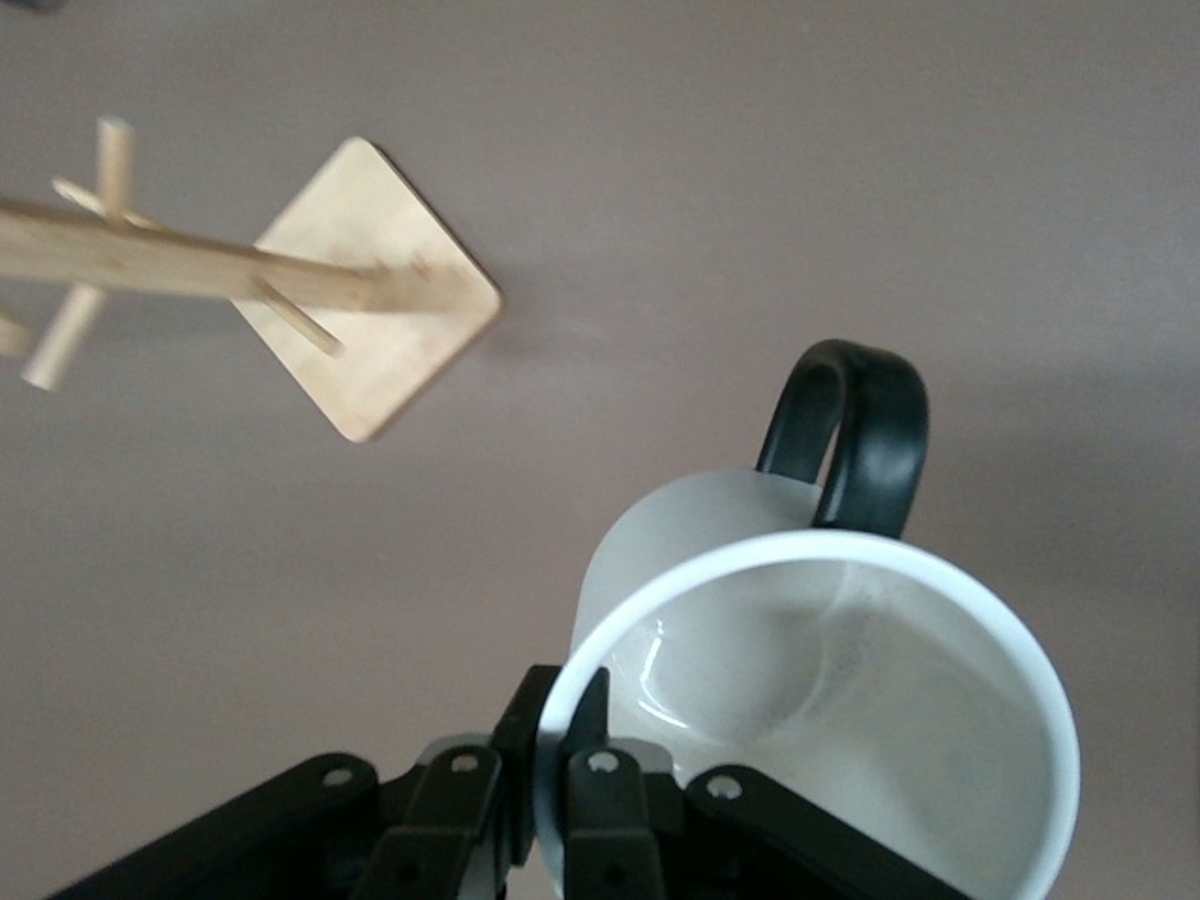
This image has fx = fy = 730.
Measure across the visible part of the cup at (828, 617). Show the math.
Actual span ~ 8.2 cm
Edges: (577, 608), (1023, 624)
Span in pixels = sqrt((1023 - 577)**2 + (624 - 608)**2) = 446 px
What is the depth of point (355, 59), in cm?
51.3
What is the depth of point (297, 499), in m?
0.57
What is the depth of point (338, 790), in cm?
10.8
